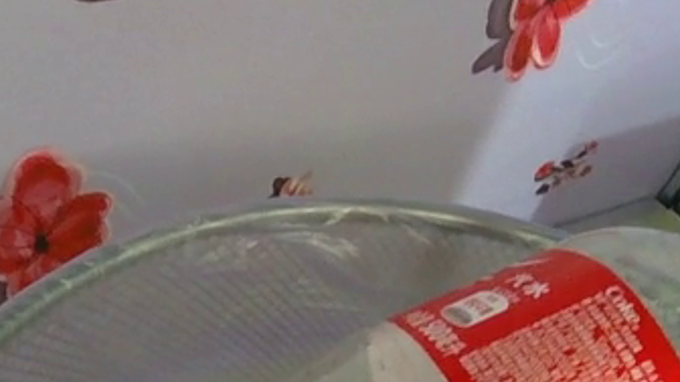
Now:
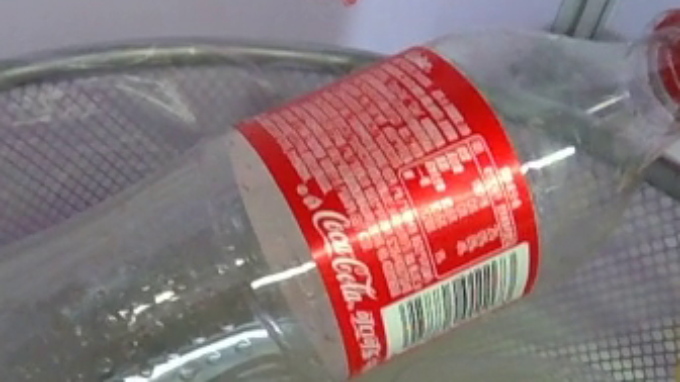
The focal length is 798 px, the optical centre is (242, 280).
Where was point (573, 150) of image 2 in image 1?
moved
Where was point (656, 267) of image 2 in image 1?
out of view
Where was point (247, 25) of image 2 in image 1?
[410, 95]
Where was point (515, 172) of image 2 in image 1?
moved
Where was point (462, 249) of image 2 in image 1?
moved
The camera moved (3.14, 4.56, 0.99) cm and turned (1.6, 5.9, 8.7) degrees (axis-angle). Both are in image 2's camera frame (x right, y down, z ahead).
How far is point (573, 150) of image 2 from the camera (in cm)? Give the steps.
Match in image 1: it moved, so can't triangulate
Depth ~ 16.7 cm
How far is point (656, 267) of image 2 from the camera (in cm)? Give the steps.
Match in image 1: out of view, so can't triangulate
Depth ~ 20.7 cm
